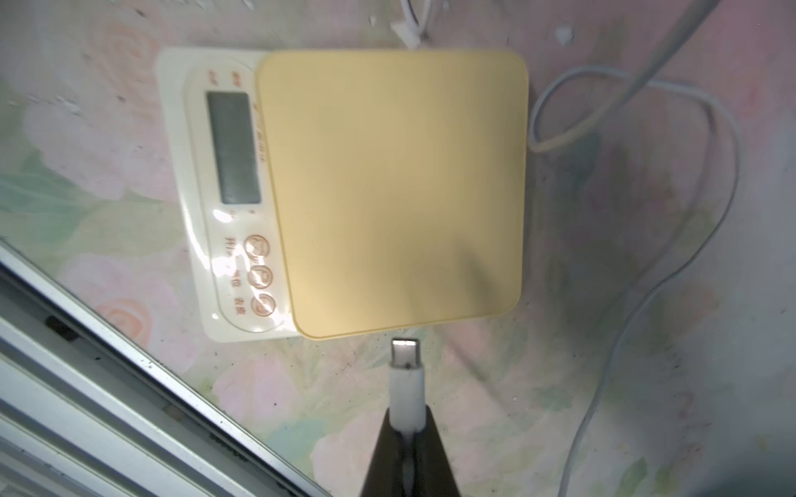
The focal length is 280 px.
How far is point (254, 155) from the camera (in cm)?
13.8
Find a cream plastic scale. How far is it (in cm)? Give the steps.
Location: (349, 161)
Edges: (179, 194), (524, 198)
Size in the image = √((524 - 179)² + (198 - 194)²) = 345 px
Real size ≈ 17.7 cm
Depth = focal length × real size / size in the image = 280 × 17.7 / 345 = 14.4 cm
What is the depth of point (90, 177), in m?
0.147
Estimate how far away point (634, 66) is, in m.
0.182
